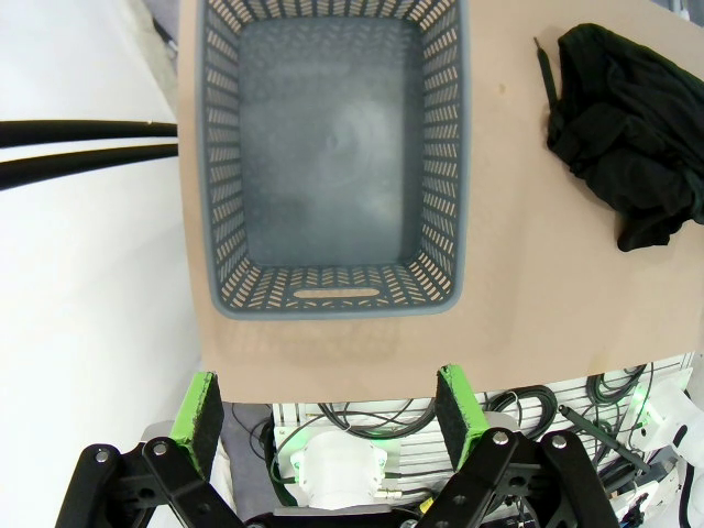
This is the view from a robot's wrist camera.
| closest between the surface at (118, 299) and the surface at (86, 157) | surface at (86, 157) |
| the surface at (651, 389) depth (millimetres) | 748 |
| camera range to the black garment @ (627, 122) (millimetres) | 333 |
